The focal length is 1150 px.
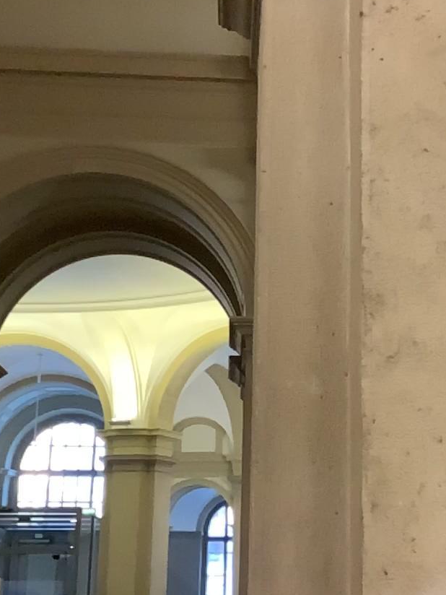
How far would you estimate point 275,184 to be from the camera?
2.26 metres

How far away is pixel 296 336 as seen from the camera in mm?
2192

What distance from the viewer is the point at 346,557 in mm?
2094

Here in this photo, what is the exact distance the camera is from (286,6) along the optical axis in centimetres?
236

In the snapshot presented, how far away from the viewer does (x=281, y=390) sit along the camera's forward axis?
7.08ft

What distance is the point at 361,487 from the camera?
201 cm

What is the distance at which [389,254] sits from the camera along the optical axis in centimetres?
204

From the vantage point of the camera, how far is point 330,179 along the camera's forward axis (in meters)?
2.28
